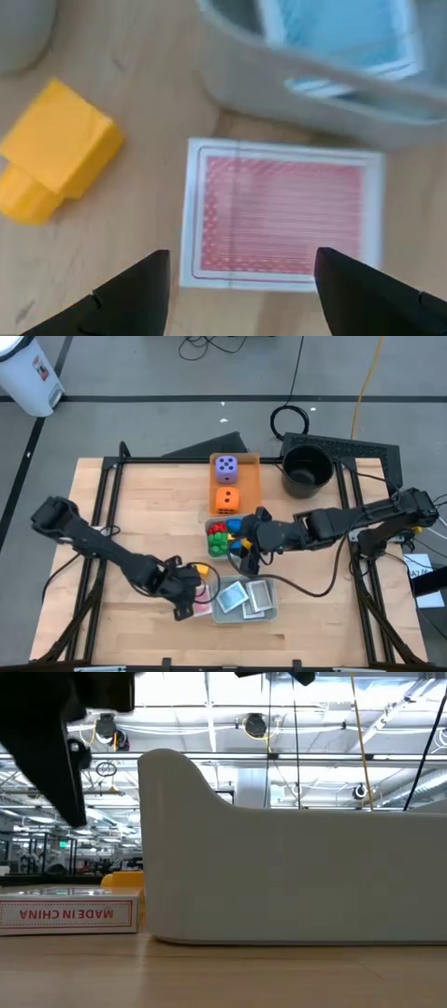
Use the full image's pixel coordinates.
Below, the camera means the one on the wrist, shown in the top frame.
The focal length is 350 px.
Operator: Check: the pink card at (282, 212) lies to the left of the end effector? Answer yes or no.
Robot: no
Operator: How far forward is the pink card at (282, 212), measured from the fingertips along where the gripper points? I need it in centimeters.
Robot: Something like 5.1 cm.
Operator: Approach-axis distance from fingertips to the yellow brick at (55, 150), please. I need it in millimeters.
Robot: 40 mm from the fingertips.
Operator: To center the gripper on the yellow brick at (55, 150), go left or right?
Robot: Easy: left.
